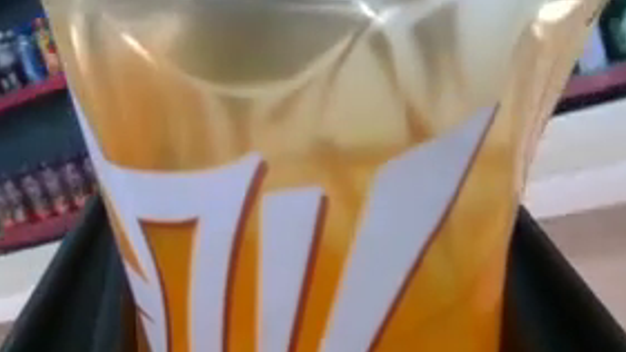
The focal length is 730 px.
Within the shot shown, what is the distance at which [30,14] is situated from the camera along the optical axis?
2.131 m

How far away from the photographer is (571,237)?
1.542 feet

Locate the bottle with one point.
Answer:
(313,250)

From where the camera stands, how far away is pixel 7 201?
2.147 m

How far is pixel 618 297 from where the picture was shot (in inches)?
18.63

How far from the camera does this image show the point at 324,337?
8.0cm
